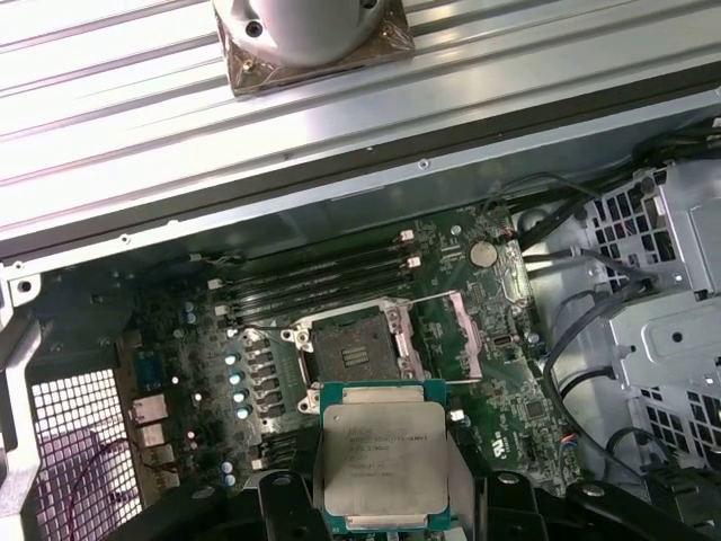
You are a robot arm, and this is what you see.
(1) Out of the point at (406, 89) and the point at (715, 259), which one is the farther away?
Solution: The point at (406, 89).
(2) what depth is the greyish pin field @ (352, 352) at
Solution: 33.8 cm.
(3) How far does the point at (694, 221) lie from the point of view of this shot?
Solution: 26.1 cm.
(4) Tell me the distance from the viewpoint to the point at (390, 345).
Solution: 33.7 cm.
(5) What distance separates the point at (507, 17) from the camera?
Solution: 38.3 cm.
